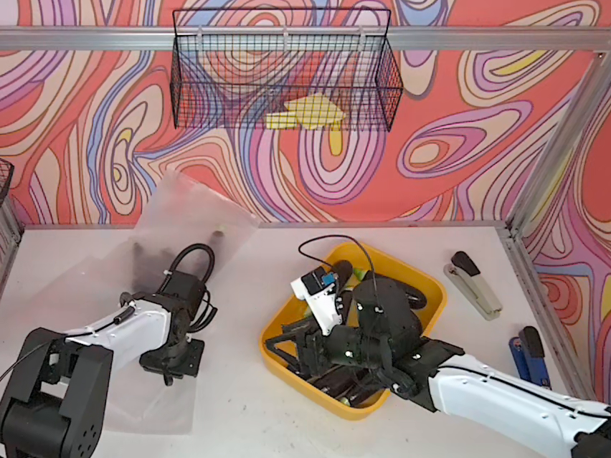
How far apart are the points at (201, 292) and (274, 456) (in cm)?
30.8
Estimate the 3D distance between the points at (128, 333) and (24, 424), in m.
0.15
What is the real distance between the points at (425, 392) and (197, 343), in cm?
41.0
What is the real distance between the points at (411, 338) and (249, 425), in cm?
37.0
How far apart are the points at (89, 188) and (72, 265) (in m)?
0.18
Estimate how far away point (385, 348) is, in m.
0.67
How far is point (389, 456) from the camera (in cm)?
89.2
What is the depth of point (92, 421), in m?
0.54
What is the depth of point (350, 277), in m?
1.11
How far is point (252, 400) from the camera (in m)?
0.95
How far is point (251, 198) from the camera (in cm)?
121.3
